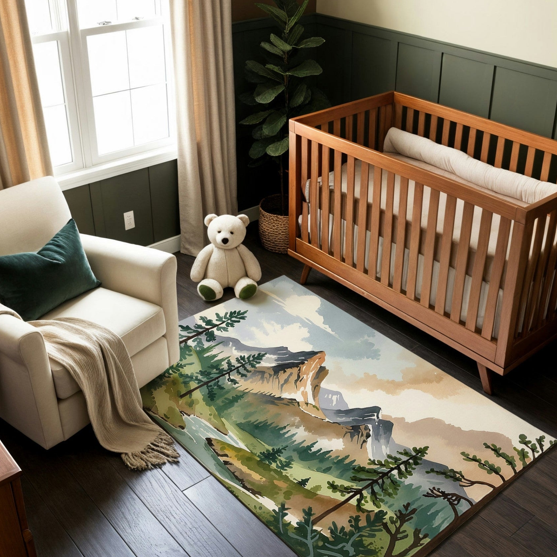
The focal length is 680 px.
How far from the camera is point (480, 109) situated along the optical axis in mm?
3366

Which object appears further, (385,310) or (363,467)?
(385,310)

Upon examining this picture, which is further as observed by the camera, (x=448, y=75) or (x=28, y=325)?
(x=448, y=75)

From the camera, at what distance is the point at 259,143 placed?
370cm

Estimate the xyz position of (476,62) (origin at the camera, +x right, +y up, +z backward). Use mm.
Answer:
(964, 1049, -3311)

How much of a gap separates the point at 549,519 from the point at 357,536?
0.64 meters

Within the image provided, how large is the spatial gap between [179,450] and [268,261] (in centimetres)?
153

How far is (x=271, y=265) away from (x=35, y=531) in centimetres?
197

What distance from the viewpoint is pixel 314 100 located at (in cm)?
366

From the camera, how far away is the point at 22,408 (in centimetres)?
235

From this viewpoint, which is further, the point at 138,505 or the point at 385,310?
the point at 385,310

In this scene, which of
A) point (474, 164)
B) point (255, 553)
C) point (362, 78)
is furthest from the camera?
point (362, 78)

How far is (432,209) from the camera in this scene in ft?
8.86

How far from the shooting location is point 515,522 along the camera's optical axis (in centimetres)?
221

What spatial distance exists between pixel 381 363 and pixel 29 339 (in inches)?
58.4

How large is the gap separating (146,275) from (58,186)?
653 millimetres

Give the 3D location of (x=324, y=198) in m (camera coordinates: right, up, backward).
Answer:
(0.22, 0.38, -3.23)

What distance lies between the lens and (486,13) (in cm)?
321

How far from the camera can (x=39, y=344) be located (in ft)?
7.24

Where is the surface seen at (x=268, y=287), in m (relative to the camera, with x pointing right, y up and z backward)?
(-0.05, -0.05, -3.54)

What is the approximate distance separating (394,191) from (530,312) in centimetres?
75

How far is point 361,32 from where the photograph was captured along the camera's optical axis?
150 inches

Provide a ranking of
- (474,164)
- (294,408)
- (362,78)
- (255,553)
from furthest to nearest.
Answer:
(362,78), (474,164), (294,408), (255,553)
